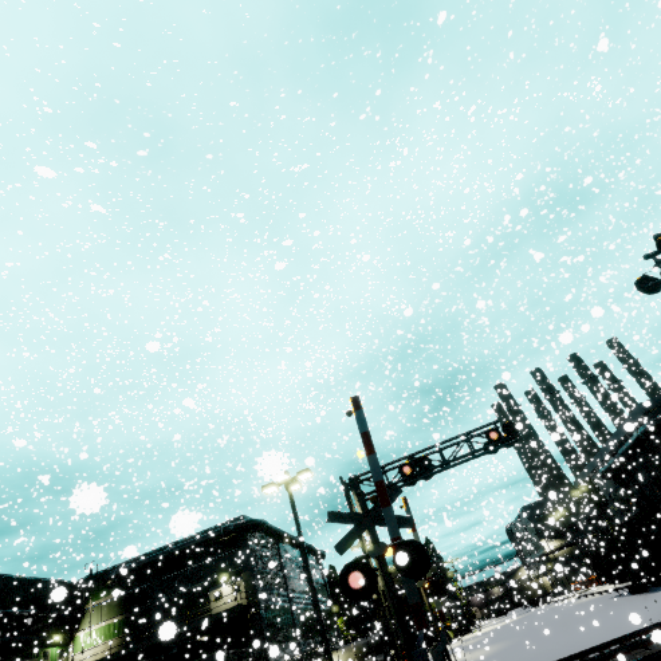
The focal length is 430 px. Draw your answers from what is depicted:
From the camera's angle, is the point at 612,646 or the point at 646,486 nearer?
the point at 612,646

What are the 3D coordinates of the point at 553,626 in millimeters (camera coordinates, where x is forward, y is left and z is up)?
(28355, -15833, -21234)

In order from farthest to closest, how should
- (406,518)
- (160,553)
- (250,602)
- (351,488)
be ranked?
(160,553) → (250,602) → (351,488) → (406,518)

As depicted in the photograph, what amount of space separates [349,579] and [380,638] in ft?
133

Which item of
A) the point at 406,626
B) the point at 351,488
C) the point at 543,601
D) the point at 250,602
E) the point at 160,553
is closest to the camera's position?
the point at 406,626

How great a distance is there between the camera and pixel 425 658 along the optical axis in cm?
728

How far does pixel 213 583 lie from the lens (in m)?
34.1

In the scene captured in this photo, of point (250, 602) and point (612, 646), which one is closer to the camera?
point (612, 646)

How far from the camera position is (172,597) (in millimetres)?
34332

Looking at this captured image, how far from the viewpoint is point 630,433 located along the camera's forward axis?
34455 mm

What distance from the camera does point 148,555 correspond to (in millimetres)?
36840

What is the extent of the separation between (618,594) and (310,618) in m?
28.9

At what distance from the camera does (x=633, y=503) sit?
3864 cm

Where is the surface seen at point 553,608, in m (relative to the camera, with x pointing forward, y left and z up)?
(49.70, -27.66, -34.77)

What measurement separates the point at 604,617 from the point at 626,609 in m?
1.32

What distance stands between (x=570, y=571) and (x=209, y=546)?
214ft

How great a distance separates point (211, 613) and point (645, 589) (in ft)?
105

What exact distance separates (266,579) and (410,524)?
108 ft

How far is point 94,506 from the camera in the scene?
67.8 inches

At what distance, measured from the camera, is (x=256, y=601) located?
32298 millimetres

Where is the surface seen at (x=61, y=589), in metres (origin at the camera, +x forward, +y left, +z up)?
(4.92, 3.14, -3.07)

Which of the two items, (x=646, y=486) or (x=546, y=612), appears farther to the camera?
(x=546, y=612)

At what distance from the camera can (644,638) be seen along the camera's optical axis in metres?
11.5
